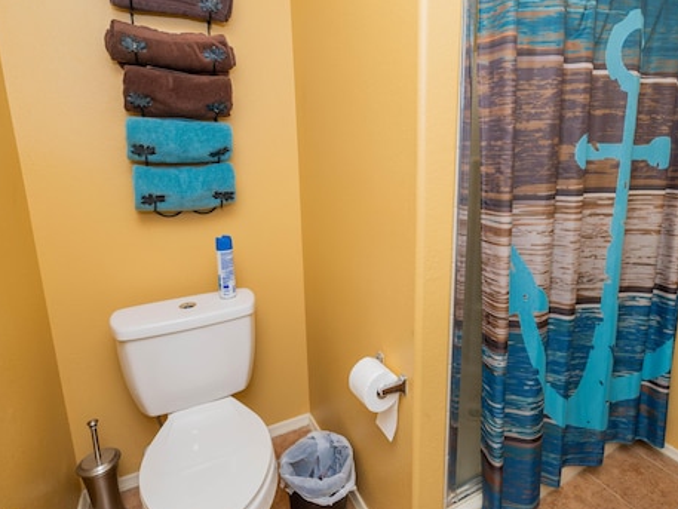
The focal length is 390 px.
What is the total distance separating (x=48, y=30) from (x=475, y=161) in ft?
4.48

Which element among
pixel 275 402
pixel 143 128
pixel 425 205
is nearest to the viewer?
pixel 425 205

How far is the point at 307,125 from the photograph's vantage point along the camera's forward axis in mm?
1511

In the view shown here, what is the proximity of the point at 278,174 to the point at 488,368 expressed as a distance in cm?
109

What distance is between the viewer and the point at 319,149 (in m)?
1.44

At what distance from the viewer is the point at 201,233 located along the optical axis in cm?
160

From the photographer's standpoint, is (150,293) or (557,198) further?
(150,293)

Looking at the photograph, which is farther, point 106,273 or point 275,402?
point 275,402

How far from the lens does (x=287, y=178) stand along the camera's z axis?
166 cm

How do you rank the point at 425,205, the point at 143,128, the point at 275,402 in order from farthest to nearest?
the point at 275,402, the point at 143,128, the point at 425,205

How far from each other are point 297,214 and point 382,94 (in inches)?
31.9

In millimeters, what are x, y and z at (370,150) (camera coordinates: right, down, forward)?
(94, -302, 1104)

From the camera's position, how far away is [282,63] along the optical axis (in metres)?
1.55

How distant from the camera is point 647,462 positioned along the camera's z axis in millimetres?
1522

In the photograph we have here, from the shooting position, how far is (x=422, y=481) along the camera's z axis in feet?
3.64

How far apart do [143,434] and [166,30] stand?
1526 mm

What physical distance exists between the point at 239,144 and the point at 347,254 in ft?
2.09

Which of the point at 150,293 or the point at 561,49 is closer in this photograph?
the point at 561,49

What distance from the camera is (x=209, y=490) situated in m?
1.14

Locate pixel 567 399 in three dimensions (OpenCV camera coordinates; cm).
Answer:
(80, 50, 130)

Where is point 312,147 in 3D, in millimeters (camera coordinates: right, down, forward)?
(-95, -416, 1504)

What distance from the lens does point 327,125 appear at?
135 cm

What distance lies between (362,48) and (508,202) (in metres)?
0.59
